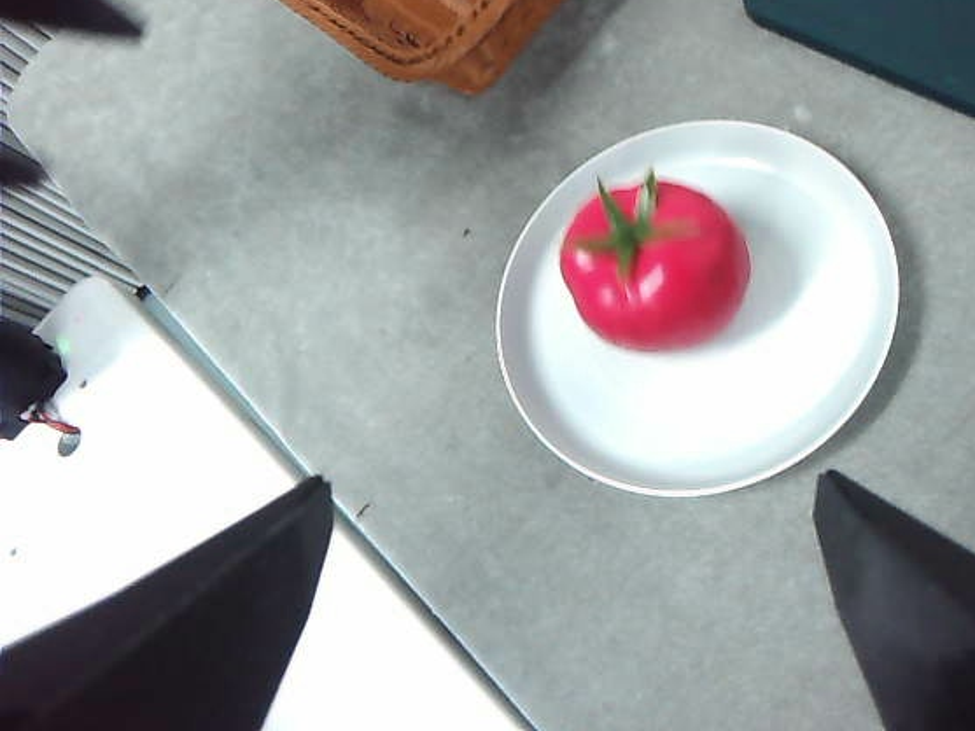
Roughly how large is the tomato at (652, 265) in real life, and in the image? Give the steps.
True size ≈ 8.1 cm
Opposite edges: (572, 225), (737, 308)
Size in pixels = √((737 − 572)² + (308 − 225)²) = 185 px
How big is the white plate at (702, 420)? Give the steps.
True size ≈ 18.5 cm
Opposite edges: (498, 308), (897, 308)
Size in pixels = 897 − 498 = 399 px
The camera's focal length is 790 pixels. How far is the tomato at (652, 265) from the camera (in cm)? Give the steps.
Distance from the camera = focal length × true size / size in pixels = 790 × 8.1 / 185 = 34.6 cm
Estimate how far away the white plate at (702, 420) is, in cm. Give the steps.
Distance from the camera = focal length × true size / size in pixels = 790 × 18.5 / 399 = 36.6 cm
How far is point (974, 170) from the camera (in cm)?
35.3
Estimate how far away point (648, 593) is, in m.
0.34
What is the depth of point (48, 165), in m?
0.62
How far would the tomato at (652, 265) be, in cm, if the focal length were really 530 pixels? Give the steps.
Distance from the camera = focal length × true size / size in pixels = 530 × 8.1 / 185 = 23.2 cm
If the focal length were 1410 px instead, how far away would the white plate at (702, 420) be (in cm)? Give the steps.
Distance from the camera = focal length × true size / size in pixels = 1410 × 18.5 / 399 = 65.4 cm
